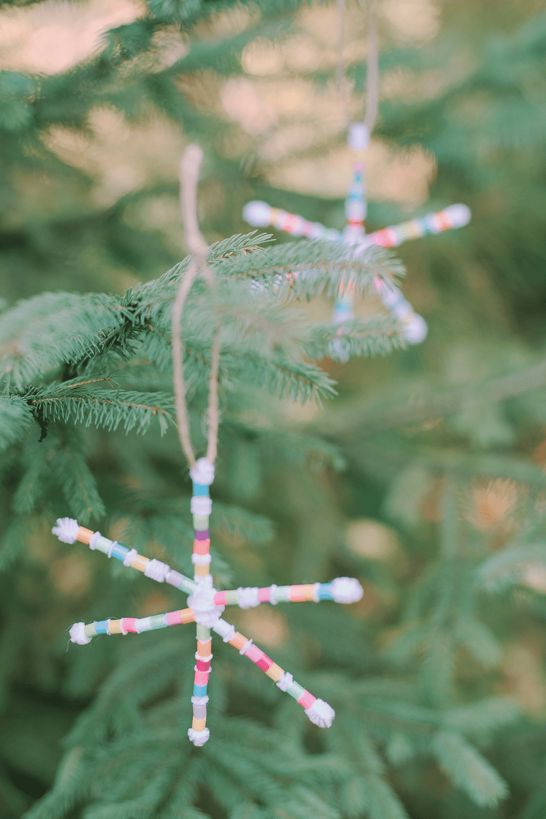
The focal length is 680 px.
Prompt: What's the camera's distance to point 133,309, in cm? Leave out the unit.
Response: 22.2

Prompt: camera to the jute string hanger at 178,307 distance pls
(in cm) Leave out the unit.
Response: 19.6

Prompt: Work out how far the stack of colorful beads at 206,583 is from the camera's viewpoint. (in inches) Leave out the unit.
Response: 9.0

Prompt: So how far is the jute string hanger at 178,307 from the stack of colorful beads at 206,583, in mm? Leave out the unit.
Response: 93

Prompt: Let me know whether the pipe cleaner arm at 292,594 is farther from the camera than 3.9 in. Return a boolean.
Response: True

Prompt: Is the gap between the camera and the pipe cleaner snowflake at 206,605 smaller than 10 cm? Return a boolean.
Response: False

